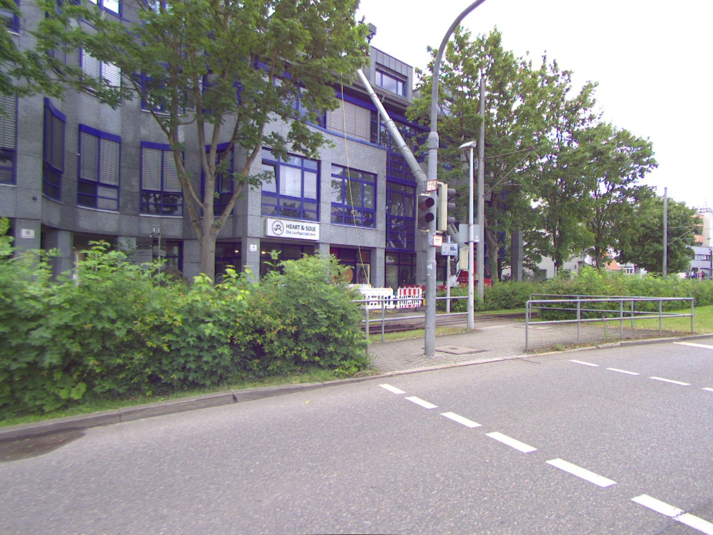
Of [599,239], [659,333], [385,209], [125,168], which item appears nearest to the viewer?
[659,333]

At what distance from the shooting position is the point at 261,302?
616 centimetres

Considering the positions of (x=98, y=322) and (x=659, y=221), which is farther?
(x=659, y=221)

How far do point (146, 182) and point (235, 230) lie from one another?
14.4 feet

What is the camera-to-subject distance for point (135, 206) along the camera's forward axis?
1843cm

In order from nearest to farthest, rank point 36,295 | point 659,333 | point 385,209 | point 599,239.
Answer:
point 36,295
point 659,333
point 385,209
point 599,239

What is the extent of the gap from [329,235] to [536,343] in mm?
12541

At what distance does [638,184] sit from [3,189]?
116 ft

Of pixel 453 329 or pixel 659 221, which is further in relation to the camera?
pixel 659 221

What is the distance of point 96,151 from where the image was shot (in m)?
17.3

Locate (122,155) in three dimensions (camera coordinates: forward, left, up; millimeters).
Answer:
(18140, 9695, 4440)

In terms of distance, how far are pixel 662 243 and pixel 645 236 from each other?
7.08 feet

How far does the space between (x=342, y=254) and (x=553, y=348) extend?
1679 centimetres

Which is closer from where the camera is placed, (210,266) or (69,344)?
(69,344)

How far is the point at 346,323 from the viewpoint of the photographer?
6.82 meters

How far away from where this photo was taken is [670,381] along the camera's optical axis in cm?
662

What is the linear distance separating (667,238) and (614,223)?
16691 millimetres

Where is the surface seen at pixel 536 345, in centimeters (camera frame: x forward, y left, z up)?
(958, -392, -164)

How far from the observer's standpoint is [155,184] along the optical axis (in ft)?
61.8

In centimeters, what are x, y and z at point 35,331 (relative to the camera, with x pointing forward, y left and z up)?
(436, 320, -61)

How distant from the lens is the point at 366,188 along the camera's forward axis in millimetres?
23522

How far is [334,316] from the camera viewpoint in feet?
21.8

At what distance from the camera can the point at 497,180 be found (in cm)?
2035
